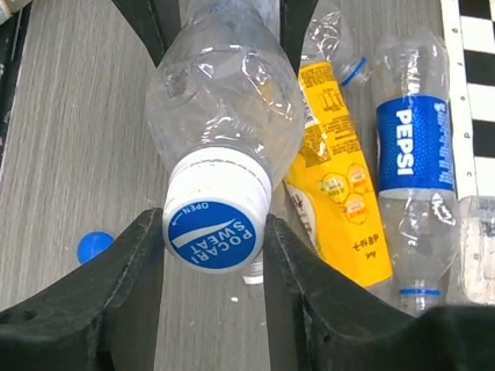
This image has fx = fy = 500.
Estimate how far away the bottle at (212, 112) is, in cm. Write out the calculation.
Actual size ≈ 5.7 cm
Opposite edges: (148, 122), (303, 100)
Apparent size = √((303 - 148)² + (122 - 100)²) = 157 px
Depth = focal length × actual size / apparent size = 500 × 5.7 / 157 = 18.2 cm
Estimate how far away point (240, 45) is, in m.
0.182
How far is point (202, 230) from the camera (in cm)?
13.9
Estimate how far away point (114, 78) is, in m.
0.420
